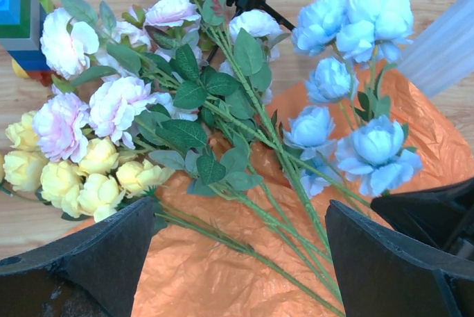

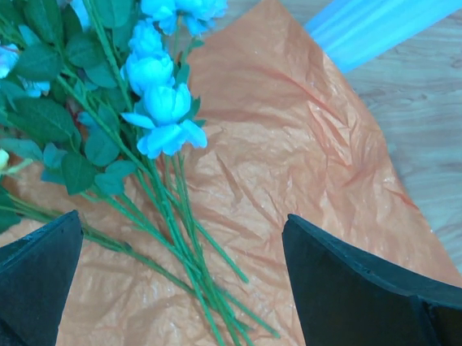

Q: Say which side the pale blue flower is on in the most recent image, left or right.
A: left
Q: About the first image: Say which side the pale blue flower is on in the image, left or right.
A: right
